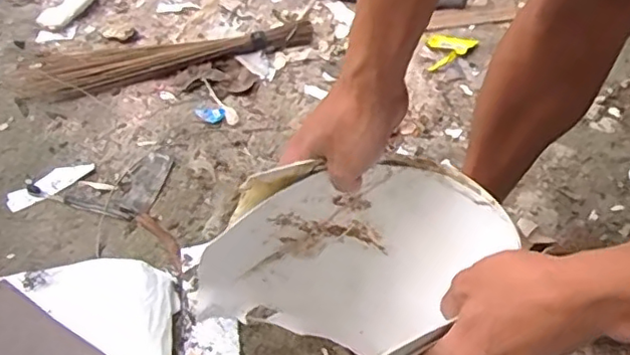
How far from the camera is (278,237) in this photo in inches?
25.43

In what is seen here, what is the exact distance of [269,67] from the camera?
1168mm

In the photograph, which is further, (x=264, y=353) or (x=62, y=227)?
(x=62, y=227)

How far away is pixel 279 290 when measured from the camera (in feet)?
2.442

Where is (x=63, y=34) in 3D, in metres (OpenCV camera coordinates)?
(-0.538, -0.305, 1.254)

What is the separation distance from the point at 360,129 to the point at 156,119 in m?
0.691

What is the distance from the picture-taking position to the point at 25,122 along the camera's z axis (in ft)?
3.547

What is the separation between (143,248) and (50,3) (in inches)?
29.26

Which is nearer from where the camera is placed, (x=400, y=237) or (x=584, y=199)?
(x=400, y=237)

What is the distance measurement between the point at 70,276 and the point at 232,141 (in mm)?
341

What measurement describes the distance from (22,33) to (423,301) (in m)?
1.042

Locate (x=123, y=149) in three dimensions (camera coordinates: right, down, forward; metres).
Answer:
(-0.332, -0.049, 1.022)

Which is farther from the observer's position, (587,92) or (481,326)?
(587,92)

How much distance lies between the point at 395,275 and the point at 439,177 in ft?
0.534

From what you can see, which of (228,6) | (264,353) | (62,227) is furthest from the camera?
(228,6)

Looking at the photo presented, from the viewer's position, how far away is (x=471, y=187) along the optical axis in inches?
20.78

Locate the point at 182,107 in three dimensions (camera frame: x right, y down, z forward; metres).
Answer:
(-0.245, -0.129, 1.091)

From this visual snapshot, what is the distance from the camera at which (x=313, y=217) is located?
0.606 meters

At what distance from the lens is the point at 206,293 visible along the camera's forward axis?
0.751 meters

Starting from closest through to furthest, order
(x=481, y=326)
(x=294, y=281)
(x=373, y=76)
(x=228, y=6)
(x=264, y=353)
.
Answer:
1. (x=481, y=326)
2. (x=373, y=76)
3. (x=294, y=281)
4. (x=264, y=353)
5. (x=228, y=6)

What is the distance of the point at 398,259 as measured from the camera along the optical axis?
2.098 feet

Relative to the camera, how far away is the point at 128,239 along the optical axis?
2.960 ft

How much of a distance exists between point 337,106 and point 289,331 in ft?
1.478
